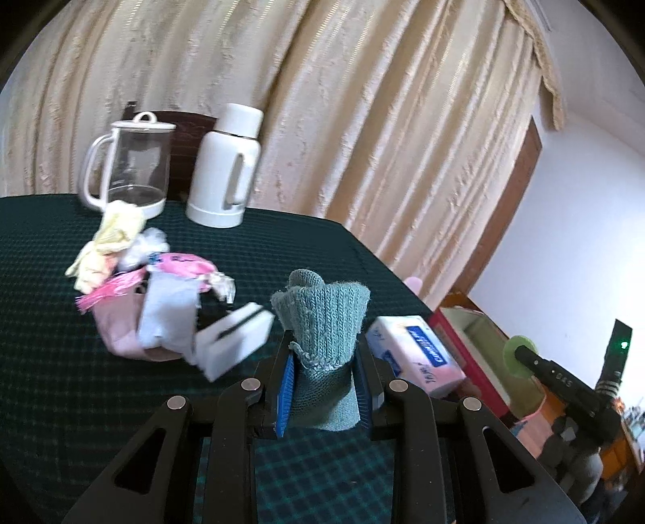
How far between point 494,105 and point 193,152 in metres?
1.382

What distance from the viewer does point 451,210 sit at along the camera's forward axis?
1131 mm

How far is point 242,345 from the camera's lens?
0.223m

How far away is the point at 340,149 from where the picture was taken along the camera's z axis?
70.1 centimetres

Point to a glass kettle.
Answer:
[129, 169]

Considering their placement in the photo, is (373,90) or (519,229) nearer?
(373,90)

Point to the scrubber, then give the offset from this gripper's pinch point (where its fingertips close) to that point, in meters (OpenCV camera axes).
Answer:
(510, 358), offset (0.239, 0.075, 0.107)

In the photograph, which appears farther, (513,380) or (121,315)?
(513,380)

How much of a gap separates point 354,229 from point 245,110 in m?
0.623

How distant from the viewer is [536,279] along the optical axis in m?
1.803

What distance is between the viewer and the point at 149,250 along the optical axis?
10.79 inches

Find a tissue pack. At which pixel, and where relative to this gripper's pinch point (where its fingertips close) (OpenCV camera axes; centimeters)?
[415,355], offset (11.0, 6.3, 14.0)

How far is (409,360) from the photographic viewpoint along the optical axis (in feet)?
0.865

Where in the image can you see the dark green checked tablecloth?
(48,306)

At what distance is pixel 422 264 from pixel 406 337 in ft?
3.652

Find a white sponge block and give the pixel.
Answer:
(234, 343)

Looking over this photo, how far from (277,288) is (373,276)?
0.786 feet

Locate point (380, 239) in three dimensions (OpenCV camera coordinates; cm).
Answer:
(23.4, -13.7, 99.7)

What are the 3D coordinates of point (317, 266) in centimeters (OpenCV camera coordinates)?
(-1.0, -1.2, 47.4)

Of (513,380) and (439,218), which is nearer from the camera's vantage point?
(513,380)

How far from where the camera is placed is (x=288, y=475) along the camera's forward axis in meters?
0.153

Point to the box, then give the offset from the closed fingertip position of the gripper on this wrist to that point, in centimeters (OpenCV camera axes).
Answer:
(476, 335), offset (33.5, 10.2, 32.8)

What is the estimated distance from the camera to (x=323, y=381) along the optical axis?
0.330 feet
